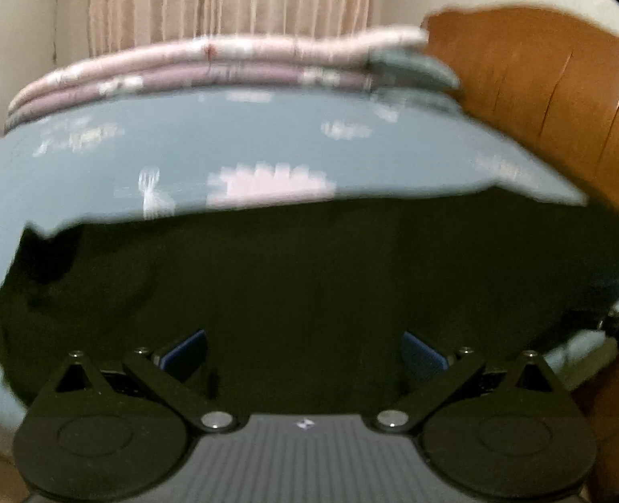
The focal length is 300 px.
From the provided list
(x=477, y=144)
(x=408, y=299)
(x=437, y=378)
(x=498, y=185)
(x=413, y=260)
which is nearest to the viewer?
(x=437, y=378)

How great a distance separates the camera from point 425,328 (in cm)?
18.8

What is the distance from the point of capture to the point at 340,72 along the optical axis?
98.9 cm

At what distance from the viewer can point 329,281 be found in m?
0.21

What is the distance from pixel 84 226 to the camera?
7.61 inches

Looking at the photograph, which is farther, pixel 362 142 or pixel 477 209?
pixel 362 142

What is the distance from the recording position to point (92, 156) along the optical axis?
0.37 meters

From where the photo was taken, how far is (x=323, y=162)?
1.300 ft

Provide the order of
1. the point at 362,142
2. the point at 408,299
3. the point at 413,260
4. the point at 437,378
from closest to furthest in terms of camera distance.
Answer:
the point at 437,378 < the point at 408,299 < the point at 413,260 < the point at 362,142

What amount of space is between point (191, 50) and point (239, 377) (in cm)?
113.1

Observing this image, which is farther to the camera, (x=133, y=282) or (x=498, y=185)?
(x=498, y=185)

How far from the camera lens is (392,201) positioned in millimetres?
299

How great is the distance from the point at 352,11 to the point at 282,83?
1698 mm

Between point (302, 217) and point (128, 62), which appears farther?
point (128, 62)

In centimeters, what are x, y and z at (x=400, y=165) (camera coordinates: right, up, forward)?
(14.1, 13.3, 43.2)

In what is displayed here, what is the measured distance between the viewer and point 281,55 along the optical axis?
913 millimetres

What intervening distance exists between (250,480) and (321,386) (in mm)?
118

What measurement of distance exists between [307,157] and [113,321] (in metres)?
0.33

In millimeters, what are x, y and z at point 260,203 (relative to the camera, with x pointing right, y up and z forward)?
(-44, 43, 261)

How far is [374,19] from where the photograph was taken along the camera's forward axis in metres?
1.92

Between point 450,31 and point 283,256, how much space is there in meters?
1.66

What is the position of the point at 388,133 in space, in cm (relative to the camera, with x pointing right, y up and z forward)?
(16.7, 24.8, 57.8)

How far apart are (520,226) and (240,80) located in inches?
38.46
